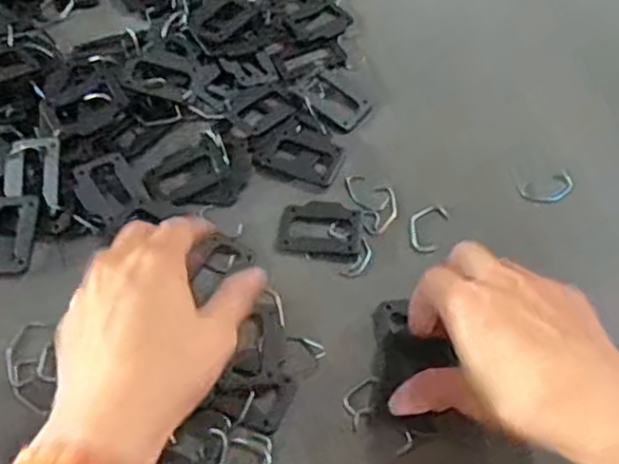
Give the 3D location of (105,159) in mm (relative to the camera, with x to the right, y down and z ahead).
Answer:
(-135, -48, 456)

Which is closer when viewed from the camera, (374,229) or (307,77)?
(374,229)

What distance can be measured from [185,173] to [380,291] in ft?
0.50

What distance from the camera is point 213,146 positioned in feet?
1.51

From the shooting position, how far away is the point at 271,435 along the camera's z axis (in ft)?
1.18

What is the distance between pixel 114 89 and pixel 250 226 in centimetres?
13.8

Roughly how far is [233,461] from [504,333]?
153mm

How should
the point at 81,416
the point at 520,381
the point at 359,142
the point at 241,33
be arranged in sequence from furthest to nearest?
the point at 241,33 → the point at 359,142 → the point at 520,381 → the point at 81,416

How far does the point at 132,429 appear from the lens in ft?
0.83

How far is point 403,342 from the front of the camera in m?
0.38

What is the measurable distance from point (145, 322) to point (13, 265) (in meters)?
0.18

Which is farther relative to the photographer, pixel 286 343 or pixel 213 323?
pixel 286 343

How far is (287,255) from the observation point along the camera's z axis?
0.42 m

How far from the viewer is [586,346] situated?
289 millimetres

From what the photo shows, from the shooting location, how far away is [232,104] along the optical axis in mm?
484

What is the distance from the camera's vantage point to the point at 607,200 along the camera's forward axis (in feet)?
1.47

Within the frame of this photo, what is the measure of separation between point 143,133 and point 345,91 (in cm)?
14.6

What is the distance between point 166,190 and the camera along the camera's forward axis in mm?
447

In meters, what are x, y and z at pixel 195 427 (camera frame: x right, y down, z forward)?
(-0.060, 0.102, 0.360)

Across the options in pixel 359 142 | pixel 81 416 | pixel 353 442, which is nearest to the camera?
pixel 81 416

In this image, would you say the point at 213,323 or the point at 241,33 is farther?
the point at 241,33

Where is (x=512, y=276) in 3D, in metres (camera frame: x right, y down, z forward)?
(0.095, 0.021, 0.321)

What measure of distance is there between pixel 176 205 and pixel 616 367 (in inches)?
10.75
